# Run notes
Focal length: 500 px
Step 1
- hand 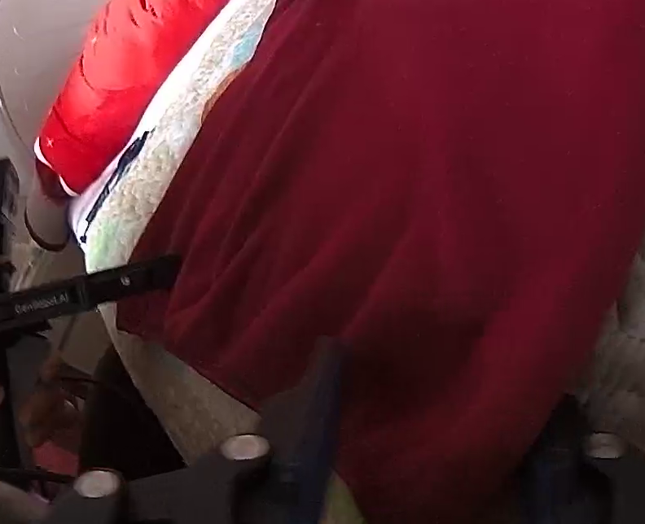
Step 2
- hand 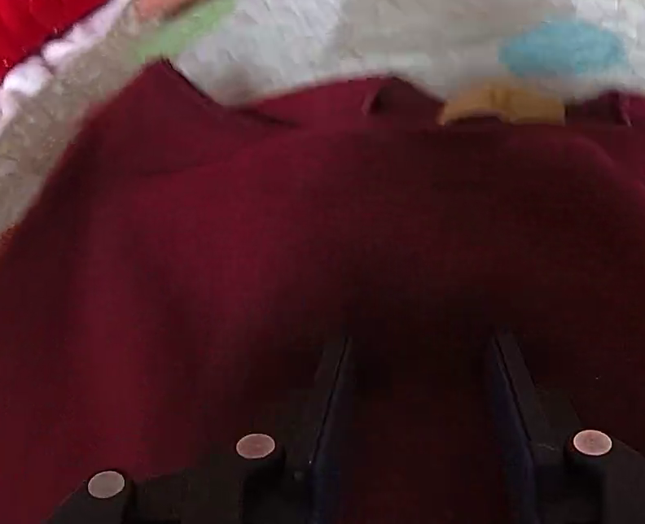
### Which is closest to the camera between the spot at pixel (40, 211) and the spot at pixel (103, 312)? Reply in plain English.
The spot at pixel (103, 312), I think.

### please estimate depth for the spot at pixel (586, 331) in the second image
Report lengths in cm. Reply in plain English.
I'd say 10.0 centimetres.

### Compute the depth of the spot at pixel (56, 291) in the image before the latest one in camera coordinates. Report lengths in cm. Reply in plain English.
The depth is 24.5 centimetres.

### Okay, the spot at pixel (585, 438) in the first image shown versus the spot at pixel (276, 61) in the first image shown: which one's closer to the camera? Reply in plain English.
Going with the spot at pixel (585, 438) in the first image shown.

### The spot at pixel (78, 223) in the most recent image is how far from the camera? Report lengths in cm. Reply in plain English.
It's 17.1 centimetres away.

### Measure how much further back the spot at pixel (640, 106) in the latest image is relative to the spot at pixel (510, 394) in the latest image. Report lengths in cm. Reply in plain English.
The spot at pixel (640, 106) in the latest image is 5.3 centimetres farther back.

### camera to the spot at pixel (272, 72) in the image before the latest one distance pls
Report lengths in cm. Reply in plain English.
29.1 centimetres.

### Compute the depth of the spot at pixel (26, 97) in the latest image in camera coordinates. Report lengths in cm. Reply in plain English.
I'd estimate 33.6 centimetres.

